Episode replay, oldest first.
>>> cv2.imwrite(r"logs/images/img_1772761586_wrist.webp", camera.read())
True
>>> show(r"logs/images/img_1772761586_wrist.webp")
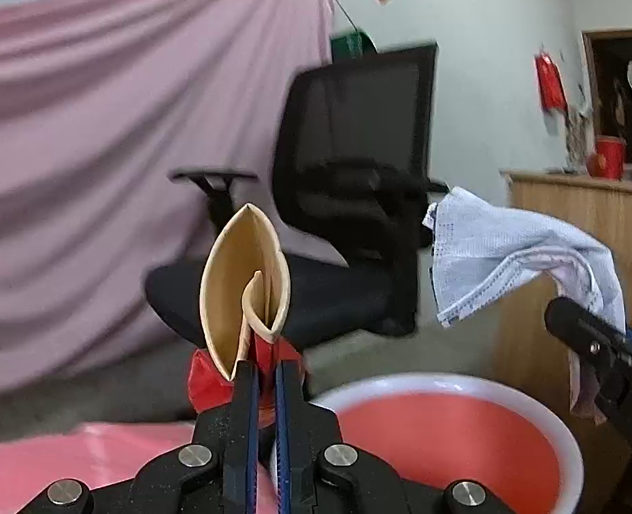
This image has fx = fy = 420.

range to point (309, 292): 697 millimetres
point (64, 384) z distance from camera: 959 millimetres
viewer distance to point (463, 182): 1861 millimetres
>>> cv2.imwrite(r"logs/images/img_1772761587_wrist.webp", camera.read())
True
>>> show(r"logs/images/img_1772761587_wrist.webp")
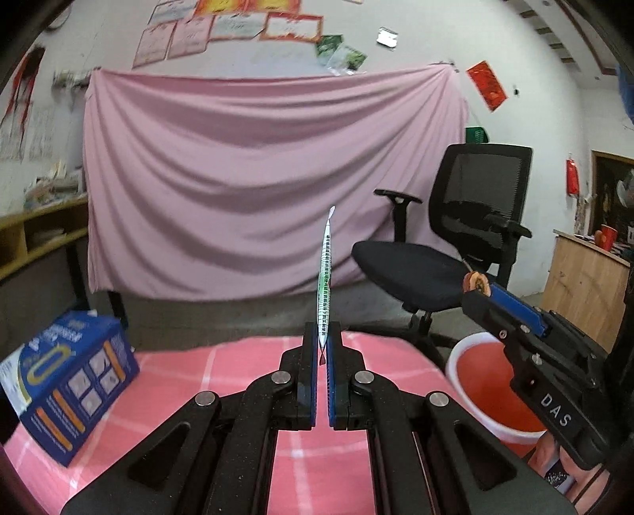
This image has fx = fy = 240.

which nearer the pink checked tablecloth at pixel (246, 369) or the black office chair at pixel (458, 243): the pink checked tablecloth
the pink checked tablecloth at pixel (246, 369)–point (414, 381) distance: 222 millimetres
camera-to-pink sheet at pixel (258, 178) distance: 892 millimetres
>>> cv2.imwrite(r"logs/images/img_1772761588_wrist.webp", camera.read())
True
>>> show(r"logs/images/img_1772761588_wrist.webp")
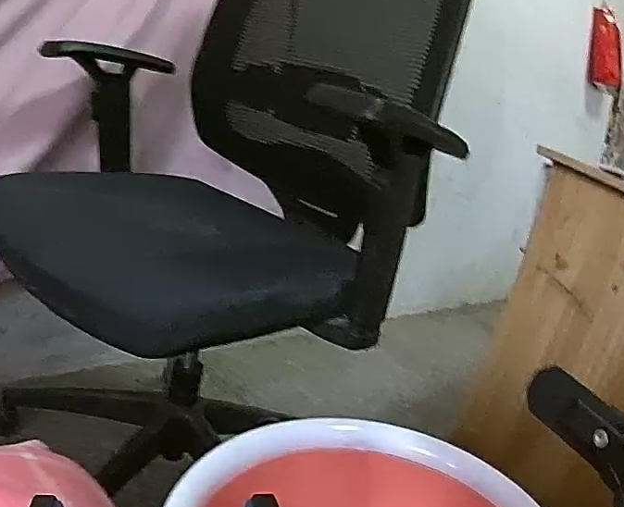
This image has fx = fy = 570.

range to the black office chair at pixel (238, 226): 730 millimetres
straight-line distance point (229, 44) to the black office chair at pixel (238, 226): 368 millimetres
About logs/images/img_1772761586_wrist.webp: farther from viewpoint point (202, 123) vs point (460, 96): point (460, 96)
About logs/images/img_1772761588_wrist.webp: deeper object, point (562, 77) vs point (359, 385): point (562, 77)
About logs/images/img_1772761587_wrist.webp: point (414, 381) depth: 279 millimetres
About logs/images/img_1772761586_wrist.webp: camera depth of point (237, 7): 1054 millimetres
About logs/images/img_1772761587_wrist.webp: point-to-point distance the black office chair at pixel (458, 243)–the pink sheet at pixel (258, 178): 860 millimetres
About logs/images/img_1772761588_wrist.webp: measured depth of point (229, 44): 911 millimetres
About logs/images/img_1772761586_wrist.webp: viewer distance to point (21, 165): 771 millimetres
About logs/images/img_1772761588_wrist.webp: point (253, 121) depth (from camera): 920 millimetres
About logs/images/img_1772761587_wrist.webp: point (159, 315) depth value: 1038 millimetres
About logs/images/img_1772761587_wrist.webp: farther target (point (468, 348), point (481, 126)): point (481, 126)
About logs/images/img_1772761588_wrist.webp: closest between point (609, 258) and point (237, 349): point (609, 258)
